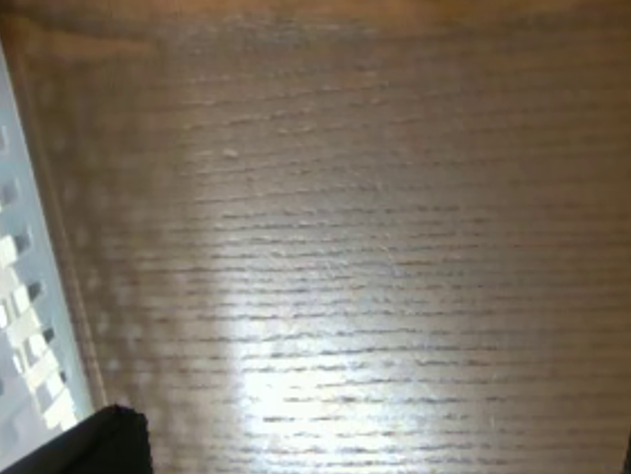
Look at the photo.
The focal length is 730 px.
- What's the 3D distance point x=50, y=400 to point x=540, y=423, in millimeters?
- 140 millimeters
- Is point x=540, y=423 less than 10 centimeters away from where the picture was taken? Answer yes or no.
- No
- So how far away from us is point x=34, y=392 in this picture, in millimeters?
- 210 millimeters
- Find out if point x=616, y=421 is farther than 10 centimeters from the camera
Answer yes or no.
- Yes
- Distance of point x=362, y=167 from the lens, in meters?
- 0.195 meters
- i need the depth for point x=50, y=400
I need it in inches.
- 8.5 inches
